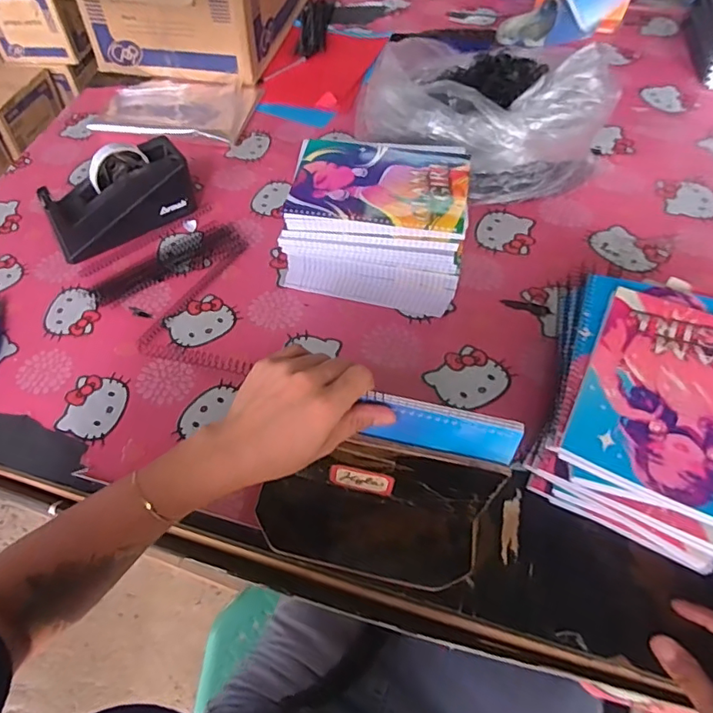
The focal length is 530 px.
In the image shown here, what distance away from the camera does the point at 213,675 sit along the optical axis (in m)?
0.67

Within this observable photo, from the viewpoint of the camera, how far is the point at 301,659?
1.793 feet

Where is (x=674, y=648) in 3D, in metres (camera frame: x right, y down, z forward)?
(0.238, 0.226, 0.470)

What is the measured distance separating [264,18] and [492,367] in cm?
78.3

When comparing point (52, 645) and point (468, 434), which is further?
point (52, 645)

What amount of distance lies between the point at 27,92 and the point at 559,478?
2.38 meters

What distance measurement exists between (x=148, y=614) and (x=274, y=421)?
3.743 ft

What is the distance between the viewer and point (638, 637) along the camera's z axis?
1.576ft

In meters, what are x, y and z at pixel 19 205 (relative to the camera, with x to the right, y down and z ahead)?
(-0.538, -0.240, 0.752)

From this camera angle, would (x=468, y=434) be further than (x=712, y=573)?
No

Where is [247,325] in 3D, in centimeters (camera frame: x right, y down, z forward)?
(-14.0, -3.8, 63.9)

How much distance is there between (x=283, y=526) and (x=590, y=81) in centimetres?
62.9

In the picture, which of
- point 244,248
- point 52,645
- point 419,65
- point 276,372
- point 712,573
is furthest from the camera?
point 52,645

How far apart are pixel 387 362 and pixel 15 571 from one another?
0.42 m

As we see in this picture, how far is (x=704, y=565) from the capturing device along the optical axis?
19.34 inches

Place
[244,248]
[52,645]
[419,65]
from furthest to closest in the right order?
[52,645]
[419,65]
[244,248]

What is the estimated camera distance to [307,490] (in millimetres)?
522

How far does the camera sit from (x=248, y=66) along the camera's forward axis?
941 mm

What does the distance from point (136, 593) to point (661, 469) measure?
120.1 cm

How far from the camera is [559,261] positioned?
2.401 feet

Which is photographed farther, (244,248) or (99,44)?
(99,44)

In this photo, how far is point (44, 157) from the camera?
818 millimetres

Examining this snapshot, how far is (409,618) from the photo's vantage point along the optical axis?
1.633 feet
